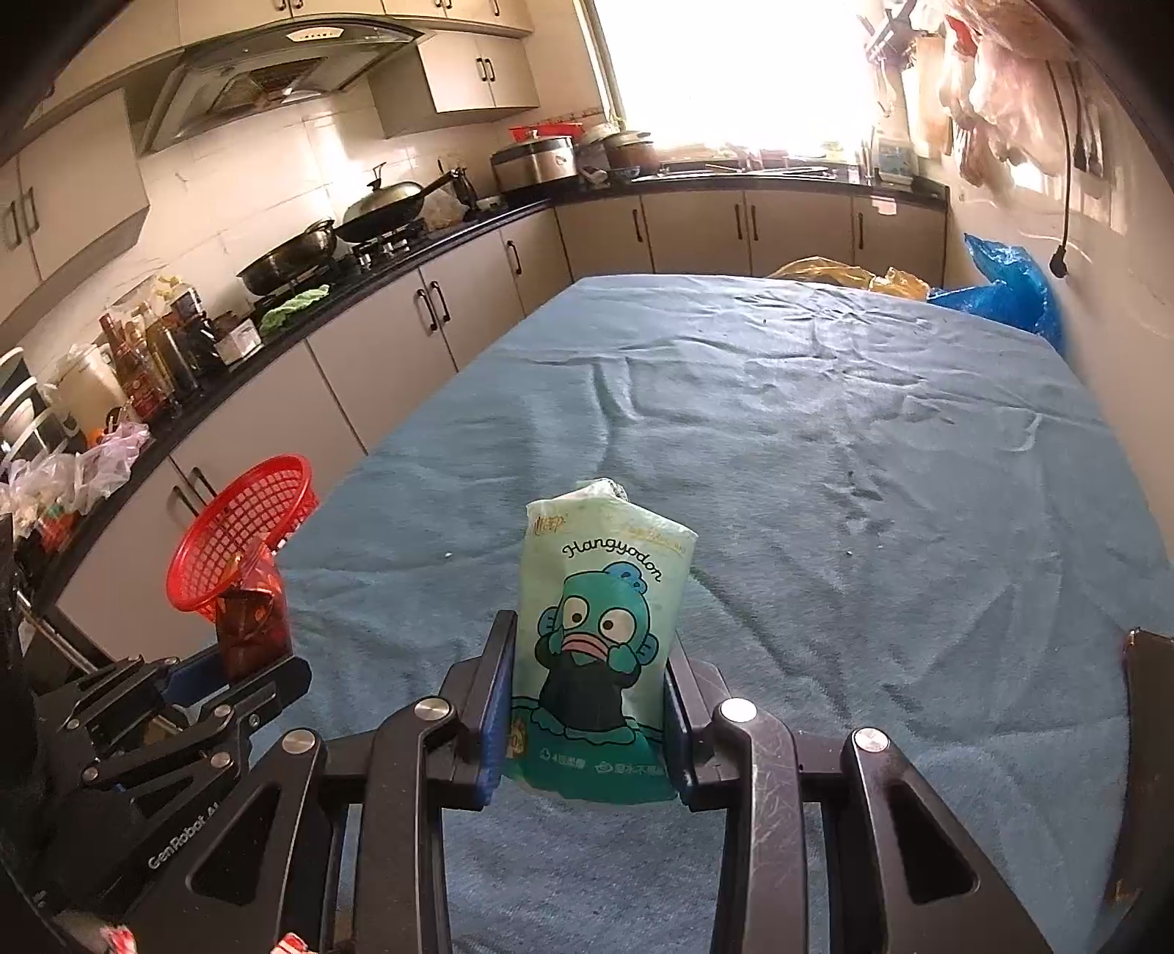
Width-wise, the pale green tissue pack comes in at 3.7 cm.
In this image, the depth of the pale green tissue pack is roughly 9.4 cm.
